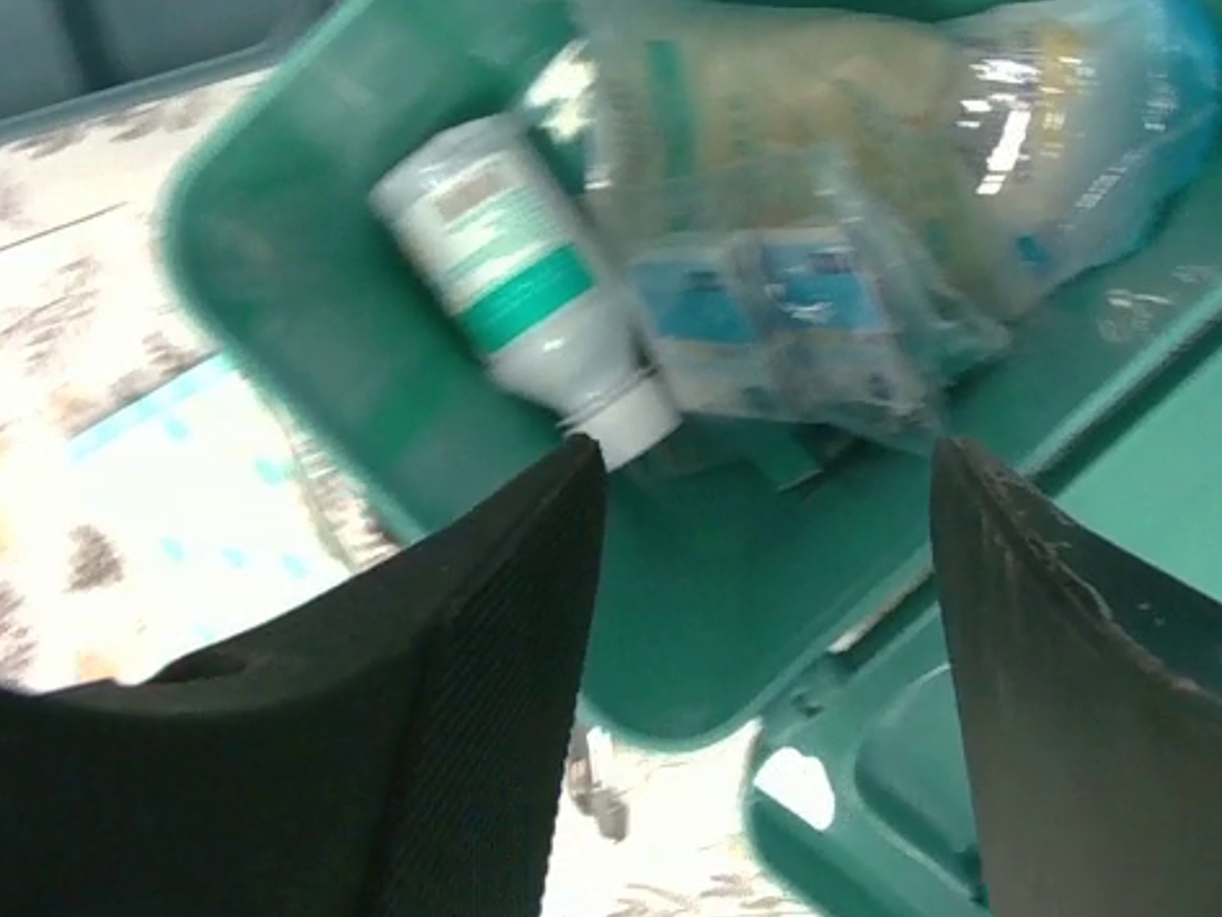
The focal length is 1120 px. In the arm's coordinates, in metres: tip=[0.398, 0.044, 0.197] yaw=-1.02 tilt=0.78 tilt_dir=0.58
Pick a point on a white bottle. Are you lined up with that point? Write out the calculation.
White bottle: pixel (476, 213)
Where the gripper would land, going straight down: (789, 342)
Error right in the image ≈ -0.083 m
Error up in the image ≈ 0.032 m
Image right, in the arm's axes = (cos(yaw), sin(yaw)) = (cos(-1.02), sin(-1.02)) = (0.523, -0.852)
Image up, in the arm's axes = (-sin(yaw), cos(yaw)) = (0.852, 0.523)
Move = error right · image right + error up · image up = -0.083 · (0.523, -0.852) + 0.032 · (0.852, 0.523) = (-0.016, 0.087) m
Goal = tip + move = (0.398, 0.044) + (-0.016, 0.087) = (0.382, 0.131) m
Distance to move = √((-0.016)² + 0.087²) = 0.088 m
Lined up (within 0.02 m)? 0.088 ≥ 0.02, so no
